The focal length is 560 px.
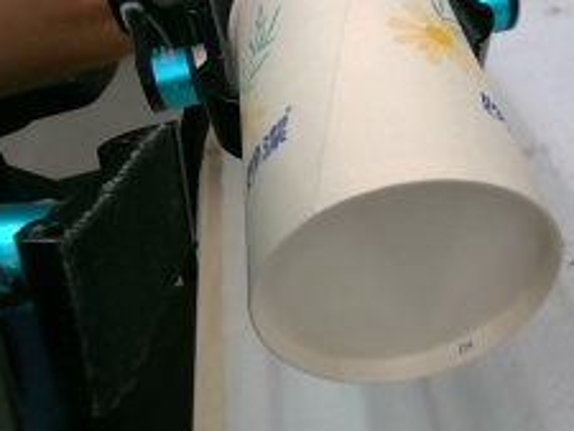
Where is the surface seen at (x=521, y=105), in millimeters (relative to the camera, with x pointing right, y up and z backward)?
(129, 60, -290)

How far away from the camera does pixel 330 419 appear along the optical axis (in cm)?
19.4

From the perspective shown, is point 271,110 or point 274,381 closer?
point 271,110

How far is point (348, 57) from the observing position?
0.313 ft

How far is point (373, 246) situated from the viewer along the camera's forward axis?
77mm

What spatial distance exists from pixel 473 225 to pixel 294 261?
0.089 ft

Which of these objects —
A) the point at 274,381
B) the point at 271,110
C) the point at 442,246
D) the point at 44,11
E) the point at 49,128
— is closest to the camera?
the point at 442,246

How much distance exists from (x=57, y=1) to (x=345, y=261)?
293 millimetres

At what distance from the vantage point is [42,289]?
6.9 cm

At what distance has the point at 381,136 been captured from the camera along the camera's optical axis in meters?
0.082

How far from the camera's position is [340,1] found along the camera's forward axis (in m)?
0.104

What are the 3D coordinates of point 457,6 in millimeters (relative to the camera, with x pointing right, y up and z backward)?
(45, 55, -139)

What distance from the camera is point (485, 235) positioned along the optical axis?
2.97 inches

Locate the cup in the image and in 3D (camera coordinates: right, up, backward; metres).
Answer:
(376, 156), at (0.013, 0.009, -0.080)

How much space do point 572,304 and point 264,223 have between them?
15.4 centimetres

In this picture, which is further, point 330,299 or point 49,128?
point 49,128

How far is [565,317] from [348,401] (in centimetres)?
8.3

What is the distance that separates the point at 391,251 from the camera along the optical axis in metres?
0.077
